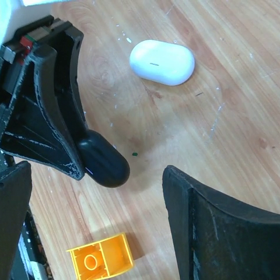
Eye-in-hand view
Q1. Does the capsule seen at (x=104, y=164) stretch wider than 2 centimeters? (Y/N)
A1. Y

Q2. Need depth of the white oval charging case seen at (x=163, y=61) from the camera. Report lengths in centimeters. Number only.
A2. 24.1

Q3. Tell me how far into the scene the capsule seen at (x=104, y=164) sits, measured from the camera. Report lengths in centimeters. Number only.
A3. 22.3

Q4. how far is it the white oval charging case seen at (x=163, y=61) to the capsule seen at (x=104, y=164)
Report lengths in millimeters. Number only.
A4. 115

